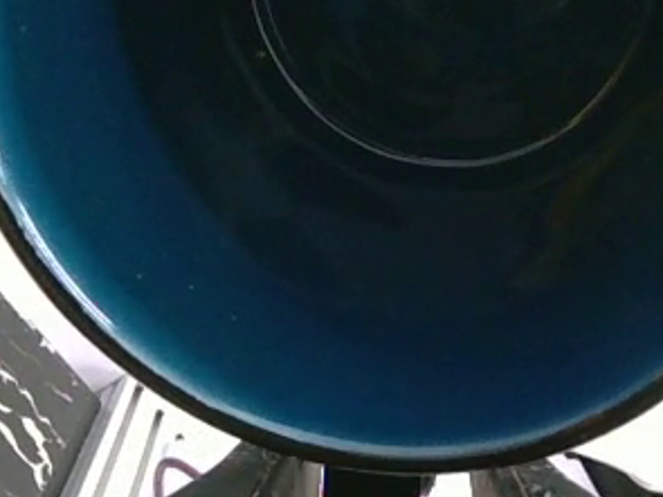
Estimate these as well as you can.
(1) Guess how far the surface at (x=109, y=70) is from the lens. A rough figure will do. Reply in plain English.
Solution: Roughly 11 cm from the viewpoint.
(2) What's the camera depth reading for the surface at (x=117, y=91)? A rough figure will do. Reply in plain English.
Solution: 12 cm.
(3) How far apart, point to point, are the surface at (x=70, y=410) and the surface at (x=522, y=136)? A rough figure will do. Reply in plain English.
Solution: My estimate is 59 cm.
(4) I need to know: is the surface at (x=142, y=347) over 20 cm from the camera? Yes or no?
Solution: no
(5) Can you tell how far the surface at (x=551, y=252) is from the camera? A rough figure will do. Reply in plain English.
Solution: Estimated at 12 cm.
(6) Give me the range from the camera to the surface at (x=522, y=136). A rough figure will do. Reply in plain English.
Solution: I'd estimate 14 cm.
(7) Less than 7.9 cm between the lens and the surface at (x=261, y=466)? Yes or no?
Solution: no
